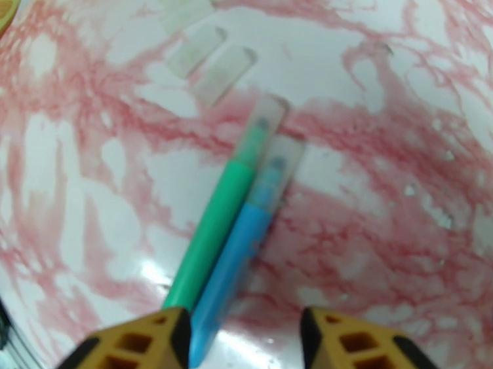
fingertip-to-thin green plastic marker at pixel 237,177 displacement (inches; count left and down and forward as positive): [+0, -1, +2]
TCP to the light blue pen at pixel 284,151 along tool axis (inches): 3
lateral correction for the light blue pen: right
